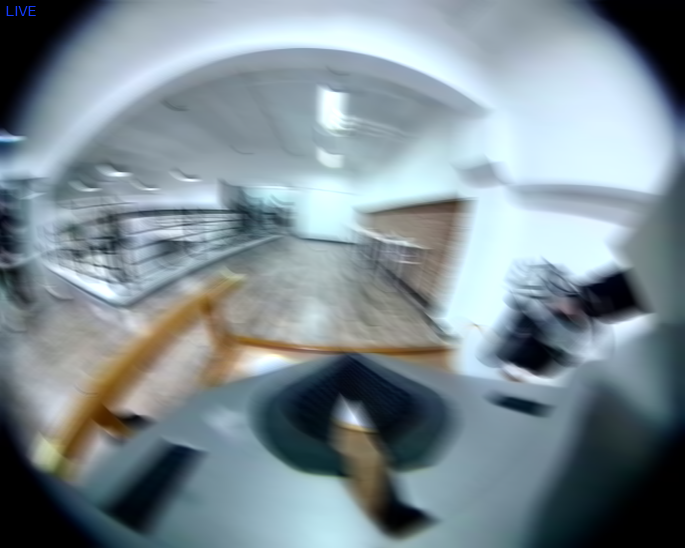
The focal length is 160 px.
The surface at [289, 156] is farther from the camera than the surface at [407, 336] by 3.1m.
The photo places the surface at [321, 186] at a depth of 5.1m.
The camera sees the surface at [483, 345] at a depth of 0.3m.
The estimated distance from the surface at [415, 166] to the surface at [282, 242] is 4.4m.
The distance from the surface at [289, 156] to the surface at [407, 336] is 6.0m.
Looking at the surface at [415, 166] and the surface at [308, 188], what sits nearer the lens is the surface at [415, 166].
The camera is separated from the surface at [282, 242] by 5.1m.
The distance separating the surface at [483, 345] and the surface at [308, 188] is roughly 5.9m.
